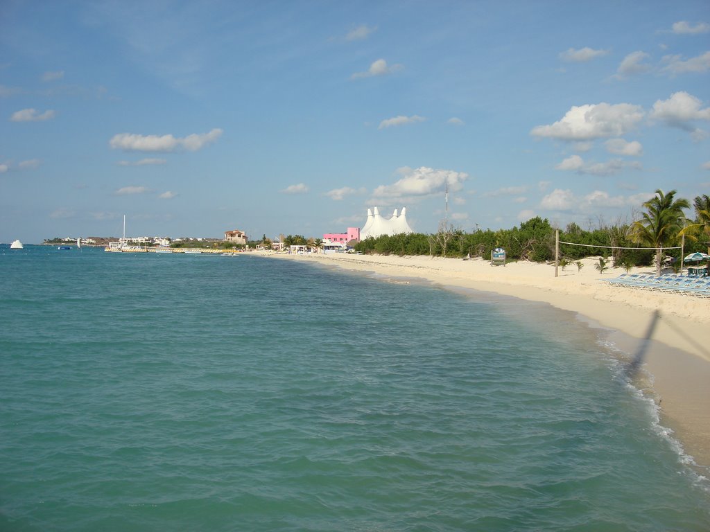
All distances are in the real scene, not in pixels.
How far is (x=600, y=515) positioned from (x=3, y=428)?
26.0 feet

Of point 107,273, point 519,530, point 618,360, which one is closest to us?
point 519,530

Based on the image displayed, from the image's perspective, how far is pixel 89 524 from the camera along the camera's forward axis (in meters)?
4.97

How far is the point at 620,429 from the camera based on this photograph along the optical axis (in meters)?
7.20

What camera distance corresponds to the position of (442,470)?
6.00m

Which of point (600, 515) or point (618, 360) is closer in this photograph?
point (600, 515)

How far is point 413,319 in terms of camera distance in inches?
759

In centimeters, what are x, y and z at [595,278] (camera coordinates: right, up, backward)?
(1410, -71, -3023)

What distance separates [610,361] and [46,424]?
10.8 metres

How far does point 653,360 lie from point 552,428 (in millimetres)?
5233

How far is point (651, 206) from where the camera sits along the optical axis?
2789 cm

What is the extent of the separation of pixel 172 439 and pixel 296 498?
8.18 feet

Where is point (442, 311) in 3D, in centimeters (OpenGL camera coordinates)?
(364, -190, -2161)

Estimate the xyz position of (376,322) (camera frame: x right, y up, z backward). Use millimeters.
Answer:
(770, -2058, -18812)

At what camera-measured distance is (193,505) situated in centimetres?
527

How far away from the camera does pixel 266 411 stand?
8211 mm

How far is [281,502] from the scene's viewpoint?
5324 millimetres

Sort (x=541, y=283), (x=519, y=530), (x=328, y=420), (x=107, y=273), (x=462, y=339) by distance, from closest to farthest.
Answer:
(x=519, y=530), (x=328, y=420), (x=462, y=339), (x=541, y=283), (x=107, y=273)

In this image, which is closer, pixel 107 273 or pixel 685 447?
pixel 685 447

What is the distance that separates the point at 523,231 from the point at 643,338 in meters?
37.3

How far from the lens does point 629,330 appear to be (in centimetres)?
1529

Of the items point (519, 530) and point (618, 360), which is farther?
point (618, 360)

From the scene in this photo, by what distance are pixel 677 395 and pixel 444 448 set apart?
14.9ft
